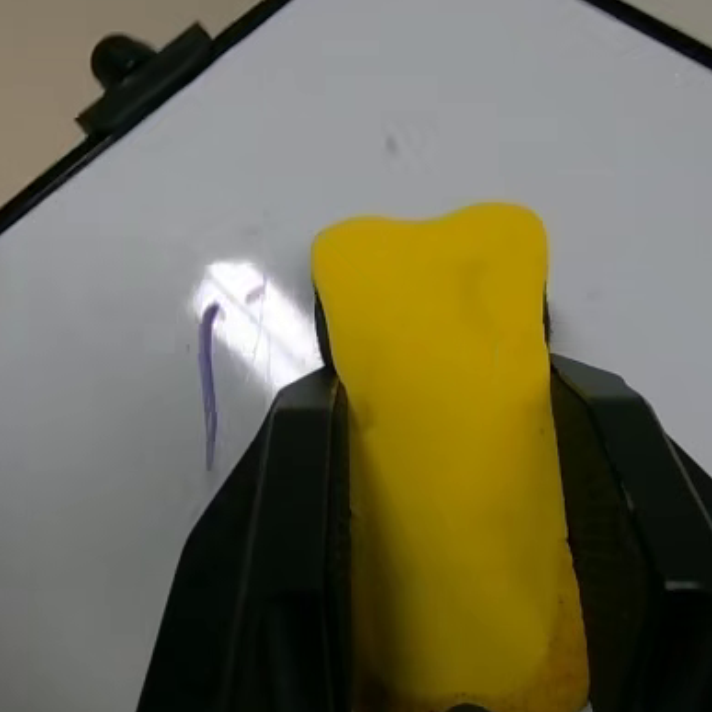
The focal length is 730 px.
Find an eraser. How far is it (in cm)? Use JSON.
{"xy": [440, 433], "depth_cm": 9.3}
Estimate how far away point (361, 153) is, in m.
0.140
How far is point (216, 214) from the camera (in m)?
0.136
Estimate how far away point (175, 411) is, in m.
0.122
